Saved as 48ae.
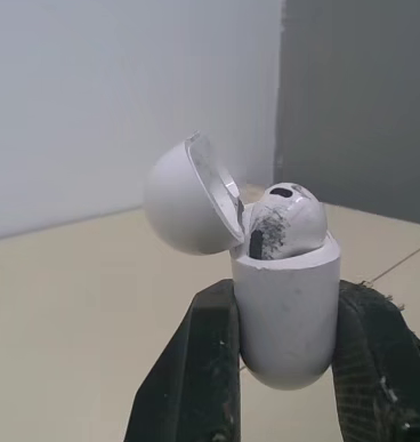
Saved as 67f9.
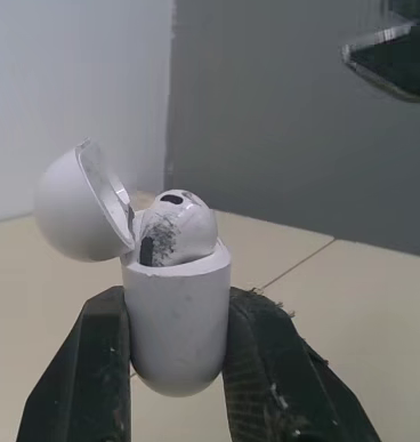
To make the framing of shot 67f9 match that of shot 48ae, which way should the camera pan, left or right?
Left
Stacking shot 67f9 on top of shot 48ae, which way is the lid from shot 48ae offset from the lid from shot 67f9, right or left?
Right
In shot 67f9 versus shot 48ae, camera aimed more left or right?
Right
